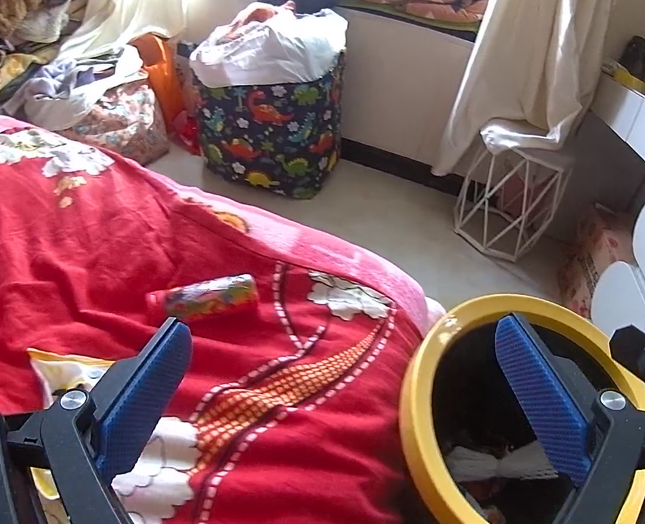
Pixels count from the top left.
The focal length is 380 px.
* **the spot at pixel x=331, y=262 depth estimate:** 15 inches
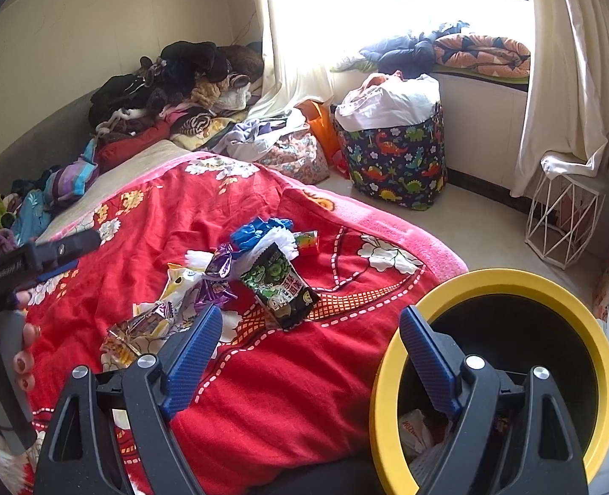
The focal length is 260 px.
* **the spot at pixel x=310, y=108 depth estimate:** 57 inches
